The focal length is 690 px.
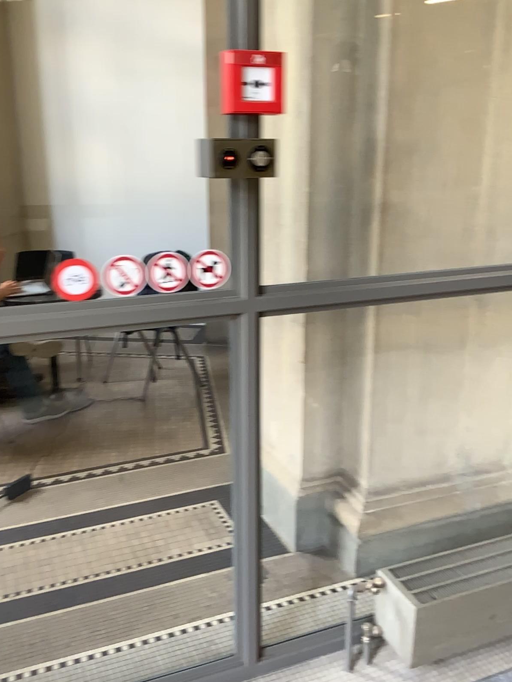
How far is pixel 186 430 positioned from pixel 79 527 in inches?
41.7

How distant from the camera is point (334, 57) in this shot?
2.30 m

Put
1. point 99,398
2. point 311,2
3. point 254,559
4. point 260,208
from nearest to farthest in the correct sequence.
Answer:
1. point 254,559
2. point 311,2
3. point 260,208
4. point 99,398

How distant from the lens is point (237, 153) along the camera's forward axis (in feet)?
5.05

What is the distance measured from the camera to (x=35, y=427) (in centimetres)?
389

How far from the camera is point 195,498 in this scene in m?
3.11

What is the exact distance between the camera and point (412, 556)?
255 centimetres

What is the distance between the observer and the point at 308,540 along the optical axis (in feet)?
9.01

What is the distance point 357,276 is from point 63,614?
1550 mm

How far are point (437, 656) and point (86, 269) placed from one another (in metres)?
1.54

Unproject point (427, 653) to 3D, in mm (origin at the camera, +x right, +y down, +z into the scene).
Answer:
(508, 922, 2025)

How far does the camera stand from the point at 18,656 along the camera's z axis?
216cm

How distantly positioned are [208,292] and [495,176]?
133 centimetres

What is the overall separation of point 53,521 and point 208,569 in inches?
30.7

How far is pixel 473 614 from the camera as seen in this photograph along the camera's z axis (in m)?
2.04

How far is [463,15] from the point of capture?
227 cm

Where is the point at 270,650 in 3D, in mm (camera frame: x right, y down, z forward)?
(44, 961, 2132)

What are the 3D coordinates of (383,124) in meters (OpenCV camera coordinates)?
(0.41, -0.71, 2.26)

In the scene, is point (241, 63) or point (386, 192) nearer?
point (241, 63)

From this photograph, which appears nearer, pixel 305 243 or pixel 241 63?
pixel 241 63

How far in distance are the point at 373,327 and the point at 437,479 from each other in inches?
28.2

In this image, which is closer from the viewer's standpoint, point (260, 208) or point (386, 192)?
point (386, 192)

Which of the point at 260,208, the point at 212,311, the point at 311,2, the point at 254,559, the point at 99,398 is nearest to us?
the point at 212,311
